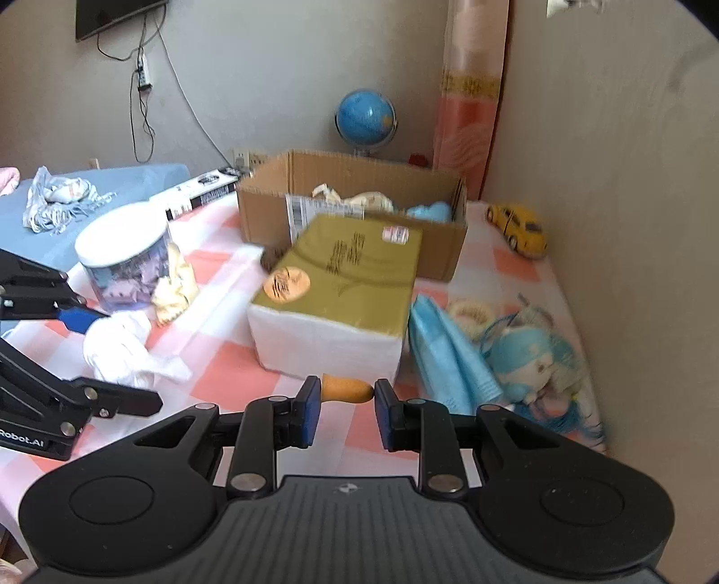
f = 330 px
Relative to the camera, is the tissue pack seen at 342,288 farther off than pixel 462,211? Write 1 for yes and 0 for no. 0
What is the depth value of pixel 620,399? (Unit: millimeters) 190 mm
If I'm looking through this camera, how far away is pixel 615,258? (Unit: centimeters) 22.8 cm
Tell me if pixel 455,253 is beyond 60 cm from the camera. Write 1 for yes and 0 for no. 0
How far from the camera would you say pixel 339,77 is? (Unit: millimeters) 1048 mm
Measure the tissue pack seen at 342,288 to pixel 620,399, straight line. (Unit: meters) 0.231 m
